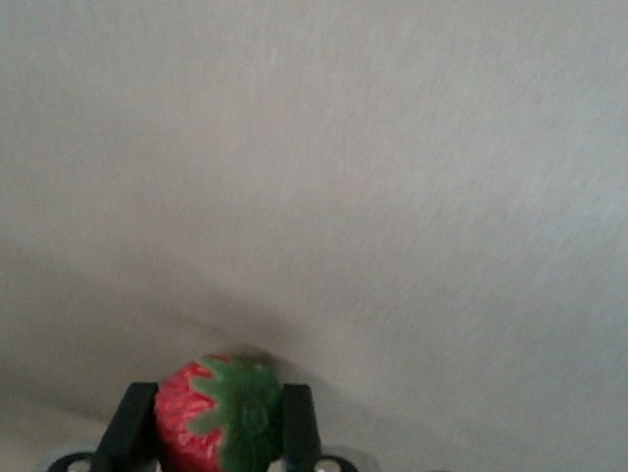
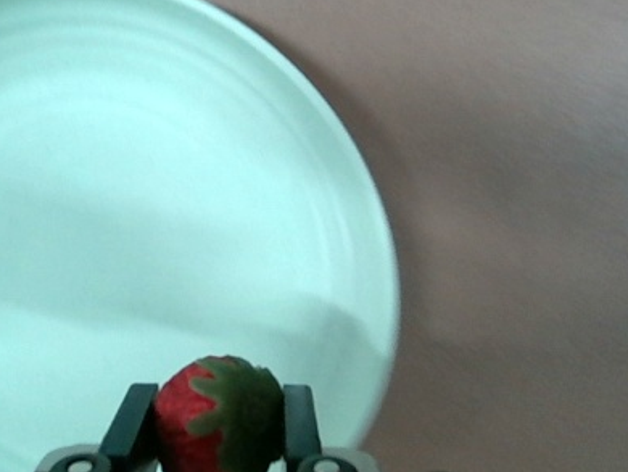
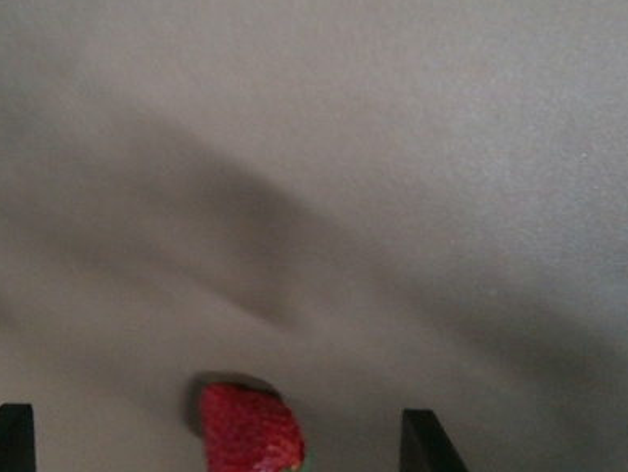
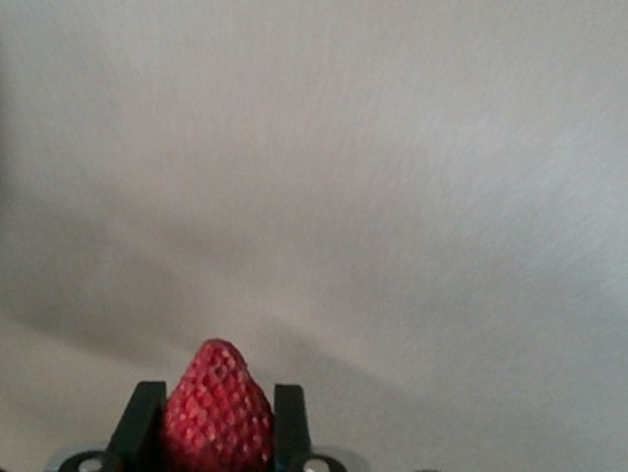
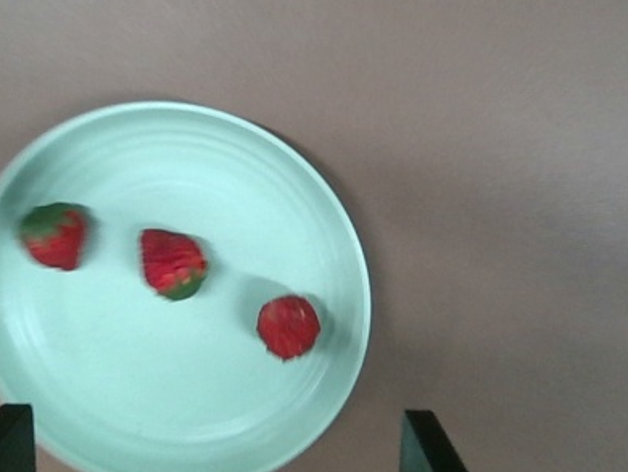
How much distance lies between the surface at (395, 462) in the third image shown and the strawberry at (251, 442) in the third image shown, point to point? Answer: 5.5cm
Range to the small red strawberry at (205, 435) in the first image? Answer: 13.6cm
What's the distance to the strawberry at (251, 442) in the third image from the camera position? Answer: 19.8cm
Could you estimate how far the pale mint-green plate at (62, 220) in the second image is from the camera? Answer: 20.4cm
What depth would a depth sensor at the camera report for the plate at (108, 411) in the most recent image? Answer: 33.2cm
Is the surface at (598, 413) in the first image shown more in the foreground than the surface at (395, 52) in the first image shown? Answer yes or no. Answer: no
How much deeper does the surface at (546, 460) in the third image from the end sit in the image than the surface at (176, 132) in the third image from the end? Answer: 4.9cm
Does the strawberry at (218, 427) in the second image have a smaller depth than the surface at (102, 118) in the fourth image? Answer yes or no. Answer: yes
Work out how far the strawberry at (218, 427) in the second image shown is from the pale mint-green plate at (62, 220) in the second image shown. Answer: 10.3cm
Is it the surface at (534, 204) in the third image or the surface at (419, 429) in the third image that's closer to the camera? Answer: the surface at (419, 429) in the third image
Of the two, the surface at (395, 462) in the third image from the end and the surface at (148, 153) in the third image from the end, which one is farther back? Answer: the surface at (395, 462) in the third image from the end
